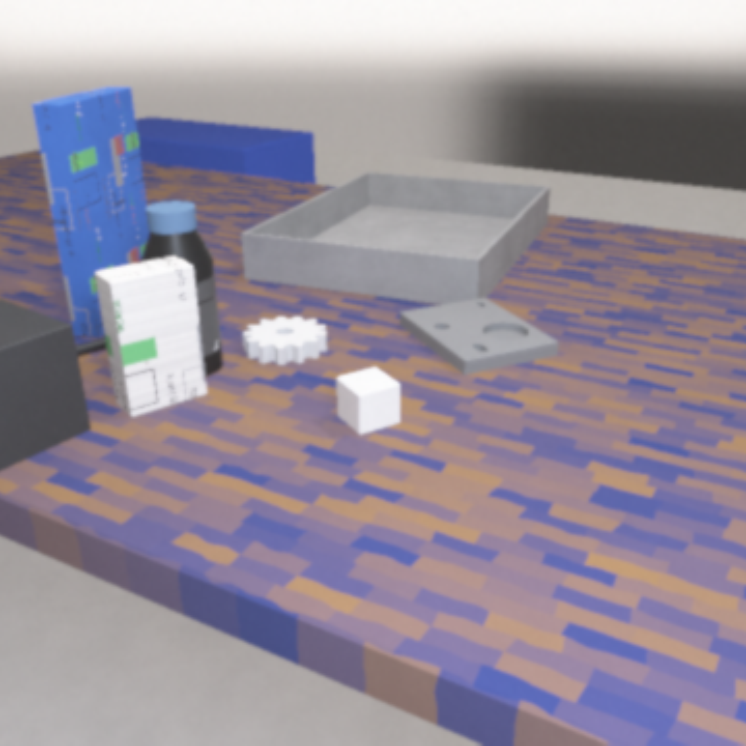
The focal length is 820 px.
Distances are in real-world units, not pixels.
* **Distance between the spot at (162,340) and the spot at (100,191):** 17 cm
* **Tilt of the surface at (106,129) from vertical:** 0°
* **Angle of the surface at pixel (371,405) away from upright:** 0°
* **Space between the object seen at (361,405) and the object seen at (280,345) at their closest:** 8 cm
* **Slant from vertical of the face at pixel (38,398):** 0°
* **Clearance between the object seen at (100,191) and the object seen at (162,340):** 11 cm
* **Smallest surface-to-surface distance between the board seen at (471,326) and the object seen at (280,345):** 6 cm
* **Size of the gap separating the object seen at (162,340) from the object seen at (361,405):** 9 cm
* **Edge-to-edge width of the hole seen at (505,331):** 3 cm
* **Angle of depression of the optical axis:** 25°
